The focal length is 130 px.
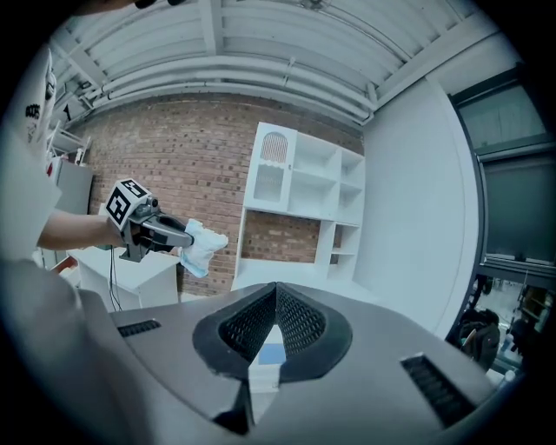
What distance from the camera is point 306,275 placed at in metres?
1.082

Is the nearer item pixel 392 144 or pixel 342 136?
pixel 392 144

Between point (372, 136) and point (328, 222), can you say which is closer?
point (328, 222)

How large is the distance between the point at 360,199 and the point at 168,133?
2065 mm

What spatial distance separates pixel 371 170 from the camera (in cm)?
131.1

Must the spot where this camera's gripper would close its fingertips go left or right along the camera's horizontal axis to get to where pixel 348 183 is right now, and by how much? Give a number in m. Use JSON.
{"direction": "right", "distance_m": 0.627}

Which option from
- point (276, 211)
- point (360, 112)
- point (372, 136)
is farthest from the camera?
point (372, 136)

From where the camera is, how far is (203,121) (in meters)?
1.063

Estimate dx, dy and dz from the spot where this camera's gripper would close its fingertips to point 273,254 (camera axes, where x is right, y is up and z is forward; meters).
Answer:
(-0.043, -0.273, 1.147)

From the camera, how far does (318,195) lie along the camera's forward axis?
1238 mm

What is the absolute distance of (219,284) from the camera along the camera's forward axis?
3.801 feet

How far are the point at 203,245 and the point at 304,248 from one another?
1.176m

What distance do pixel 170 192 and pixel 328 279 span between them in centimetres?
166.6

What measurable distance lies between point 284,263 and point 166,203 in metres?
1.287

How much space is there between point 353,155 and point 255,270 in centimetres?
136.7

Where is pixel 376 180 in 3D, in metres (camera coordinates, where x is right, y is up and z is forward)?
(1.099, 0.452, 1.237)

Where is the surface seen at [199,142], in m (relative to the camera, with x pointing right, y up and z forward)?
(-0.781, 0.779, 1.071)

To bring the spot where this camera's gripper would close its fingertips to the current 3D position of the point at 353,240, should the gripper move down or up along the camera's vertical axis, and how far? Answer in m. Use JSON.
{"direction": "down", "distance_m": 0.130}

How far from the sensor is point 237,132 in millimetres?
1143

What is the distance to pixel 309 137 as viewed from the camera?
0.970m

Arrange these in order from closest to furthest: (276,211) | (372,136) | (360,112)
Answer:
(276,211) < (360,112) < (372,136)

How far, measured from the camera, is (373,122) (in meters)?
1.240

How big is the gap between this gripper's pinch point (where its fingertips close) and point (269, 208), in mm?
812

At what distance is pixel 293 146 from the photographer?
0.921m

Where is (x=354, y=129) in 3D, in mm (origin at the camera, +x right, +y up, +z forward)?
(1040, 1236, 1428)

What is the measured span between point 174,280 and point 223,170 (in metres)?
1.066
